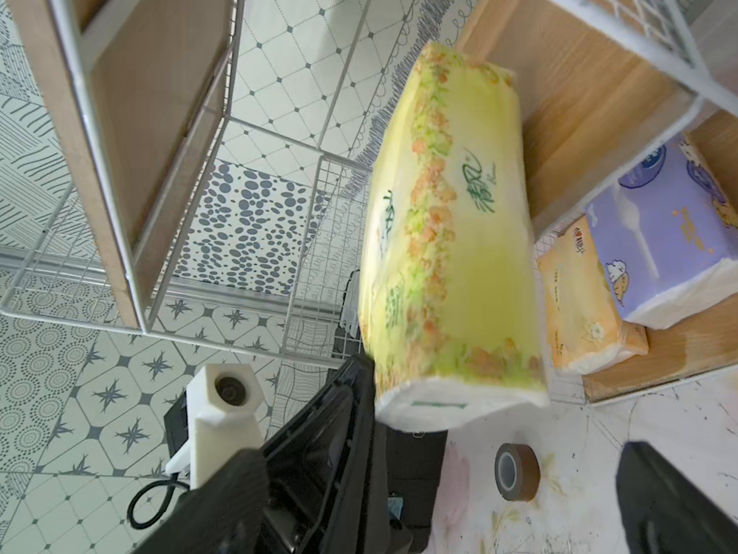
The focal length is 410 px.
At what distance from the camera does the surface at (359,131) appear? It's about 570 mm away.
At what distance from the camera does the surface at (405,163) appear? It's about 145 mm away.
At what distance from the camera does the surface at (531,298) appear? It's about 123 mm away.
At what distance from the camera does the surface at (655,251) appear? It's about 284 mm away.
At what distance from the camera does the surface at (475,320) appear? It's about 114 mm away.
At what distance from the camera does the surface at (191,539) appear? It's about 79 mm away.
